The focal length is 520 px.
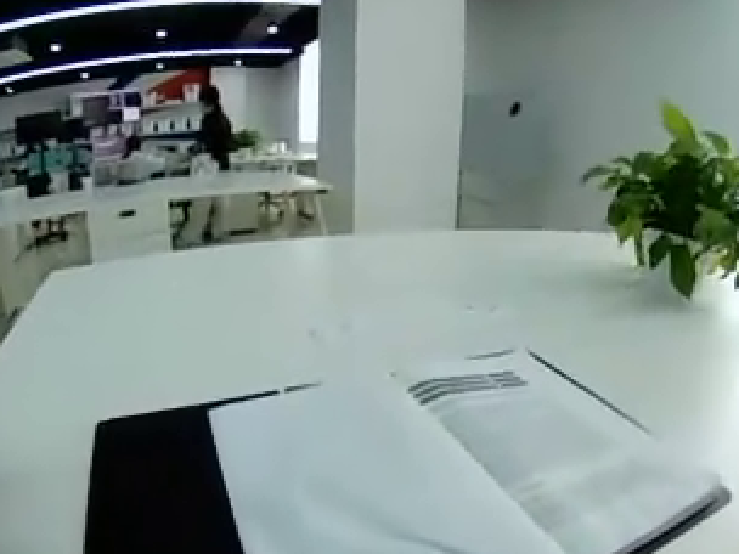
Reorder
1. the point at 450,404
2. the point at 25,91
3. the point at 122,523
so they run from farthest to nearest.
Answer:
the point at 25,91
the point at 450,404
the point at 122,523

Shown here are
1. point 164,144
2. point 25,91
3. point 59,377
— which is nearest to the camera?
point 59,377

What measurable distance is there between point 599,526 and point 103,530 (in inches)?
13.81

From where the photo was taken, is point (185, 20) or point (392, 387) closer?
point (392, 387)

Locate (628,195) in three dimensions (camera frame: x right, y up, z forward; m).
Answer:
(0.515, 0.184, 0.932)

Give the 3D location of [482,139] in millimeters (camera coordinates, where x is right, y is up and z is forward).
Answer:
(874, 1100, 3863)

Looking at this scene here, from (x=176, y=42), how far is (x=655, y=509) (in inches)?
289.76

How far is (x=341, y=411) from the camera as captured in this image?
44.9 cm

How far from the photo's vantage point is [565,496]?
0.329m

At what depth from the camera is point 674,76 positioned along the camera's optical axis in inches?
93.19

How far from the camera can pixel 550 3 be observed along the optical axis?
320.2 centimetres

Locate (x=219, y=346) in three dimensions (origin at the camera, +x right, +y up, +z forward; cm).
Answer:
(-18.3, -8.1, 60.4)

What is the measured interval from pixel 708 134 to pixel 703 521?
890 millimetres

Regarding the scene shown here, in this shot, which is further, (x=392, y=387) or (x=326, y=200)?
(x=326, y=200)

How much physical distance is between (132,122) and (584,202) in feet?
13.708

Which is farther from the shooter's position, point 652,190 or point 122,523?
point 652,190

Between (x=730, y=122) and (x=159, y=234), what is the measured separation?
2.916 meters

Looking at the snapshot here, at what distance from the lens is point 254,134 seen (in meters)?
5.474

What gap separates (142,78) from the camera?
6347 mm

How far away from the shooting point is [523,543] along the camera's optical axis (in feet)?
0.938

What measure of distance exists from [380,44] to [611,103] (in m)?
1.420

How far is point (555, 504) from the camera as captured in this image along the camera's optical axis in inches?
12.63

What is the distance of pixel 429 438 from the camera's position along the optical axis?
1.330 feet
